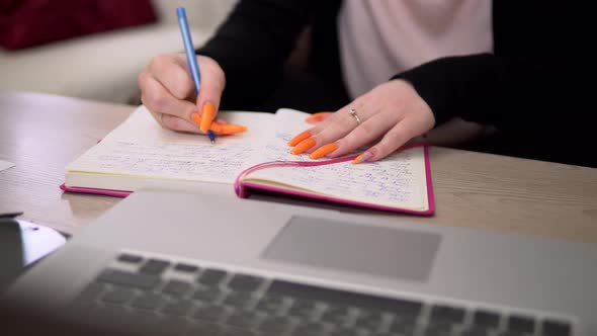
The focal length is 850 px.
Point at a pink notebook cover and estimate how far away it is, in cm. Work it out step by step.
Location: (248, 186)
Endpoints: (60, 186), (430, 186)
Size in the image = 430 - 60 = 370 px
Actual size ≈ 27.6 cm
Depth = focal length · actual size / size in the image = 850 · 27.6 / 370 = 63.4 cm
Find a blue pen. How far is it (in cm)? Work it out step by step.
Location: (190, 56)
Endpoints: (179, 7), (212, 144)
Size in the image = √((212 - 179)² + (144 - 7)²) = 141 px
Actual size ≈ 12.9 cm
Depth = focal length · actual size / size in the image = 850 · 12.9 / 141 = 77.8 cm
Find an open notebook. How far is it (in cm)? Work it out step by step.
Location: (249, 164)
Endpoints: (70, 164), (428, 179)
Size in the image = √((428 - 70)² + (179 - 164)²) = 358 px
Actual size ≈ 28.4 cm
Depth = focal length · actual size / size in the image = 850 · 28.4 / 358 = 67.4 cm
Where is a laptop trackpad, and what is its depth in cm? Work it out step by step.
Location: (355, 248)
Endpoints: (274, 240), (434, 256)
Size in the image = √((434 - 274)² + (256 - 240)²) = 161 px
Actual size ≈ 10.6 cm
Depth = focal length · actual size / size in the image = 850 · 10.6 / 161 = 56.0 cm
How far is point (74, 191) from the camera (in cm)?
65.9
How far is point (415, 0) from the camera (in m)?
0.99
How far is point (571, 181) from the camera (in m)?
0.68
